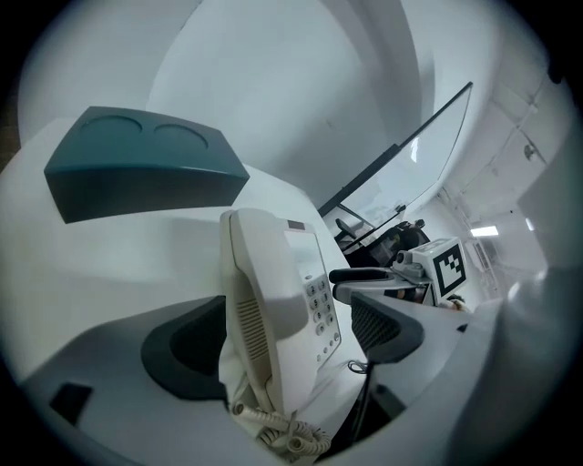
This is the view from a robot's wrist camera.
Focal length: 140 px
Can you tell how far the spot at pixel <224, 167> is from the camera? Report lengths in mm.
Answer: I'd estimate 161 mm.
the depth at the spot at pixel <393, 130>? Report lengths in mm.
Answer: Approximately 639 mm.
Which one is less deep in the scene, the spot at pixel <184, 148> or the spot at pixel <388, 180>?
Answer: The closer one is the spot at pixel <184, 148>.
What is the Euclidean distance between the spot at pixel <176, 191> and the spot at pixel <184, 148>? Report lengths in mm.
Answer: Just about 53 mm.
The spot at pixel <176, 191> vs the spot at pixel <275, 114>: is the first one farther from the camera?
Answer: no
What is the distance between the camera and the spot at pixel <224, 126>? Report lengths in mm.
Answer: The depth is 375 mm.
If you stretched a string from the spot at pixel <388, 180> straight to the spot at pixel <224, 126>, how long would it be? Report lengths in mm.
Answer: Roughly 711 mm.
